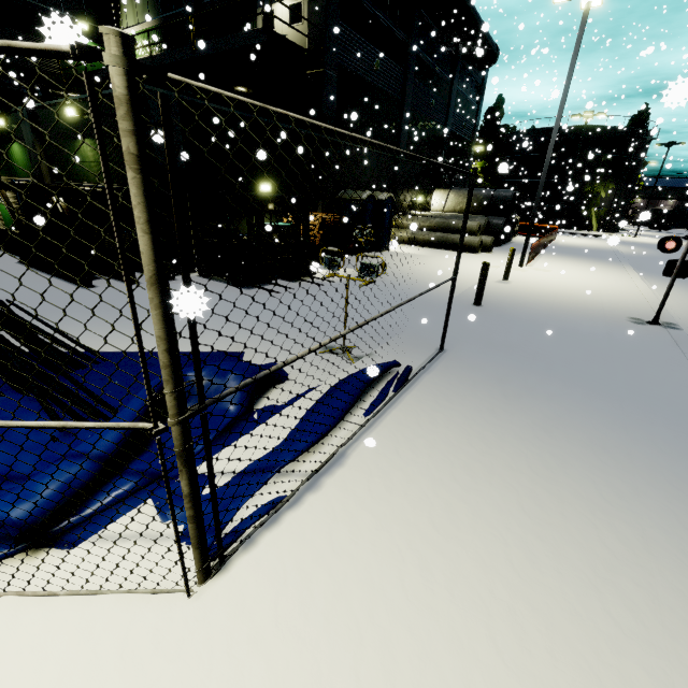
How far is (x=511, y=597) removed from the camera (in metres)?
2.46

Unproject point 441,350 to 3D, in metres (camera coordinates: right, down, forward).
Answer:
(1.82, 0.13, 6.42)

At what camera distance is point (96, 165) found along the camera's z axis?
11.9 metres

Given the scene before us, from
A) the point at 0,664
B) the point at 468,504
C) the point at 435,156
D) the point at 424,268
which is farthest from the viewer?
the point at 435,156

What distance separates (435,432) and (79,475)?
358 centimetres

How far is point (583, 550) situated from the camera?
2820mm

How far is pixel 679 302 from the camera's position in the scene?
488 inches

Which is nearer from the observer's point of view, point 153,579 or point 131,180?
point 131,180

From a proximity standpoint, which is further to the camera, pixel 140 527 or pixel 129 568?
pixel 140 527

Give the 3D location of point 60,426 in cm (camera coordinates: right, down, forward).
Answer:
(-147, 43, 179)

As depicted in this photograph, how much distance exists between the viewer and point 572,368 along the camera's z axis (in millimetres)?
6105

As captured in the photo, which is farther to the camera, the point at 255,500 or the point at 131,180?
the point at 255,500

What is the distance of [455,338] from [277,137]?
11.4m

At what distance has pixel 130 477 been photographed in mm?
3240

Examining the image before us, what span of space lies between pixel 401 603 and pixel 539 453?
2450 millimetres

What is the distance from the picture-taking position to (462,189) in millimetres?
25328

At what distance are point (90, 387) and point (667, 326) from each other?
1229 centimetres

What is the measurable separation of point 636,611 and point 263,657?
8.44 ft

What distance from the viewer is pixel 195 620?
222cm

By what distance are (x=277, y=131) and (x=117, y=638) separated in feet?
50.3

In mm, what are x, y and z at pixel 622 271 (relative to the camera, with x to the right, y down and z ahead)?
(13368, -3477, 16484)

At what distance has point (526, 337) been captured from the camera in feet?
24.3

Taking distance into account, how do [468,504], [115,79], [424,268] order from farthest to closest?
1. [424,268]
2. [468,504]
3. [115,79]
